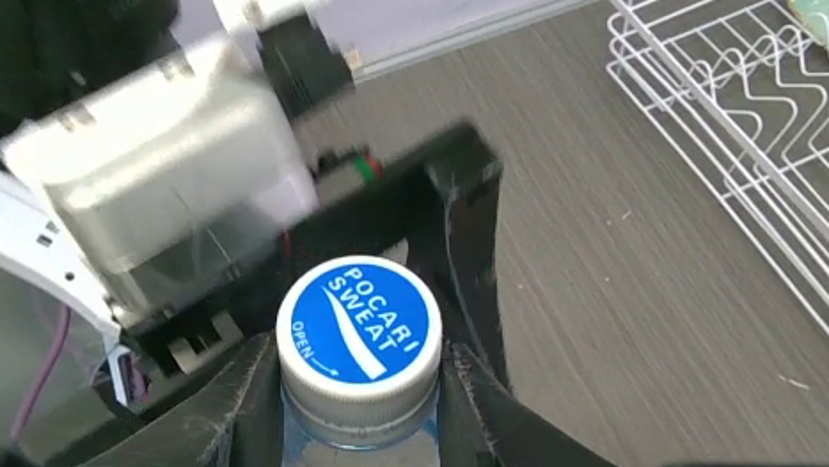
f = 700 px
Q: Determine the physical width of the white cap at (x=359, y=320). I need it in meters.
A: 0.03
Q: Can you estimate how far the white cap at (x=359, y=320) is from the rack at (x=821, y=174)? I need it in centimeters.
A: 62
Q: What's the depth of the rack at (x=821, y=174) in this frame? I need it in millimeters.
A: 601
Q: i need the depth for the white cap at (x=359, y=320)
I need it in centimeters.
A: 12
